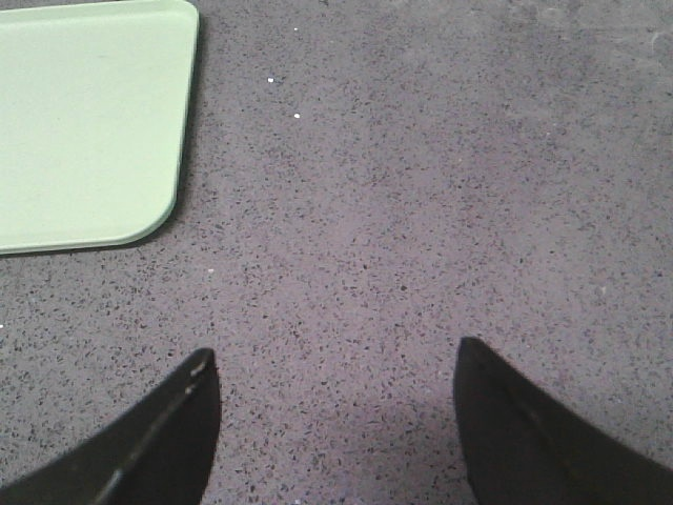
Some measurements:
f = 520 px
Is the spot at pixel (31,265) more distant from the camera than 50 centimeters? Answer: Nope.
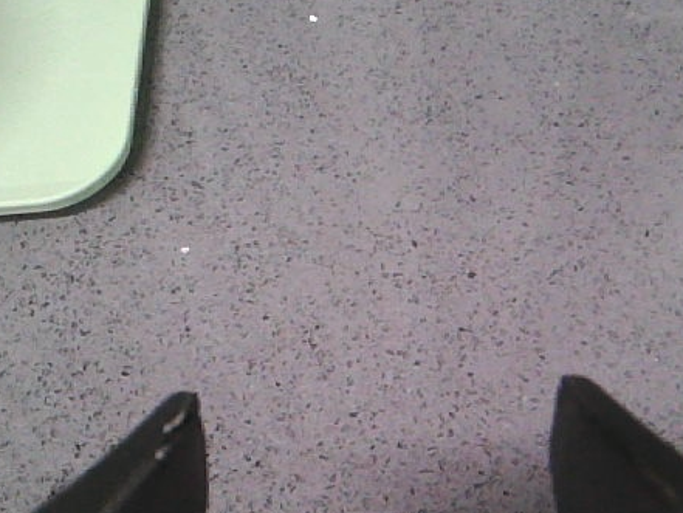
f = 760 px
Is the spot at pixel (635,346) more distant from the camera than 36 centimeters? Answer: Nope.
